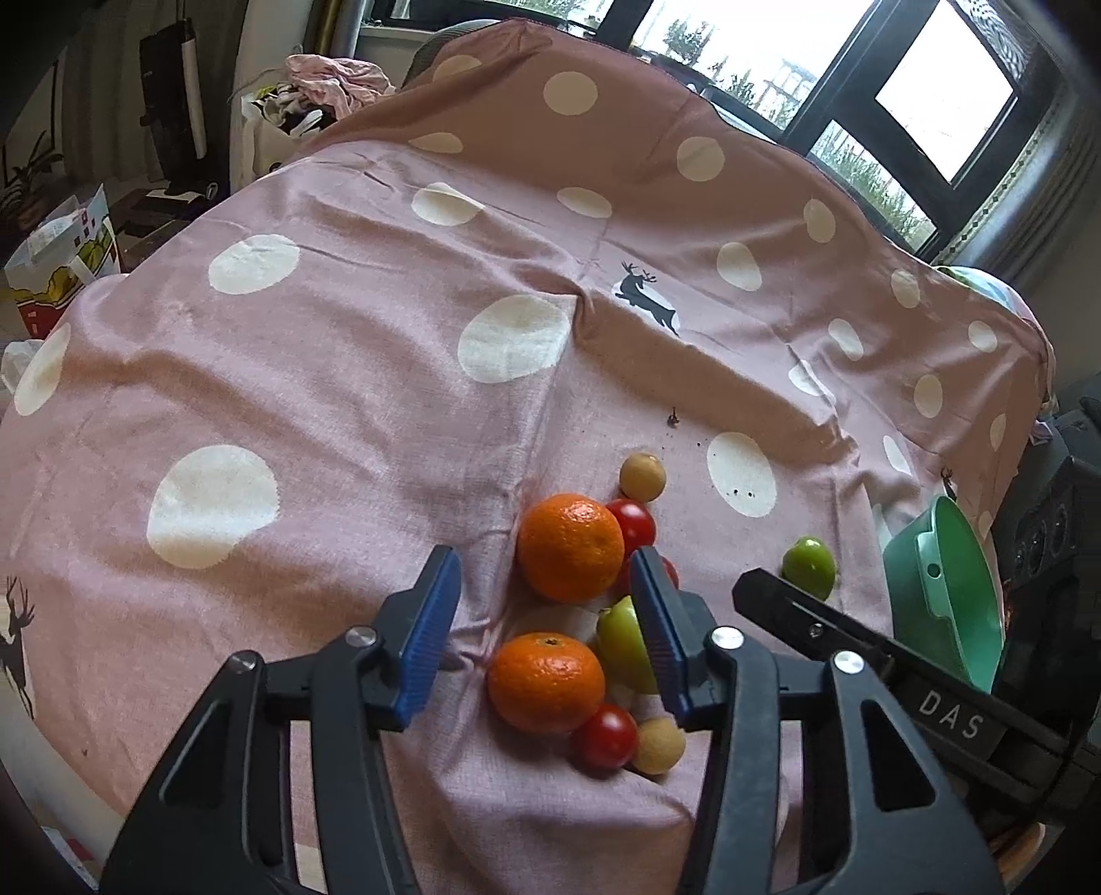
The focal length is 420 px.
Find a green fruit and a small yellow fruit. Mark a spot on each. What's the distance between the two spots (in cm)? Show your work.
Green fruit: pixel (621, 641), depth ≈ 16.3 cm
Small yellow fruit: pixel (640, 474), depth ≈ 22.2 cm
Gap across the image ≈ 7.0 cm
Depth gap = 22.2 − 16.3 = 5.9 cm
Total distance = √(gap across the image² + depth gap²) = √(7.0² + 5.9²) = 9.2 cm
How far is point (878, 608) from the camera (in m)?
0.221
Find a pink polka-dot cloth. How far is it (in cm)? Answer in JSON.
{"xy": [441, 321], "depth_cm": 24.8}
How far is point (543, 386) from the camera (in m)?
0.213
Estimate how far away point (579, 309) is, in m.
0.270
